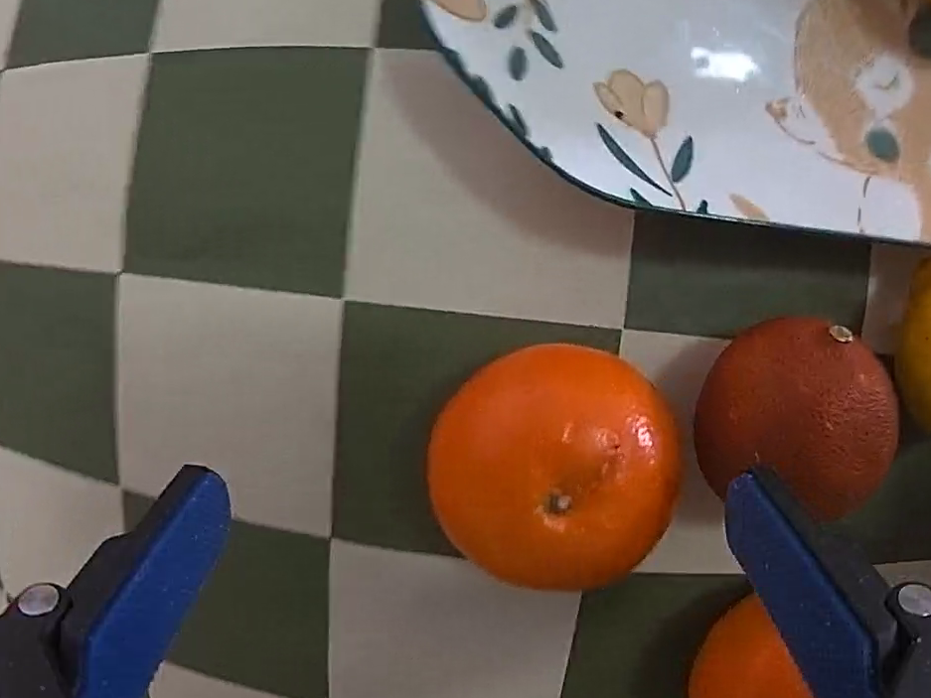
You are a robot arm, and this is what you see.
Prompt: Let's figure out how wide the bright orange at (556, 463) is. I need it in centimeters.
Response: 5.8cm

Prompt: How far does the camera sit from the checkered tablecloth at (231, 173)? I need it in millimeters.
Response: 172mm

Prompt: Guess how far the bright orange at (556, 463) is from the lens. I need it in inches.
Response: 4.8in

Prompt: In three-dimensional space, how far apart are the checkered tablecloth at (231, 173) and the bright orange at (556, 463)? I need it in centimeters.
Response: 12.5cm

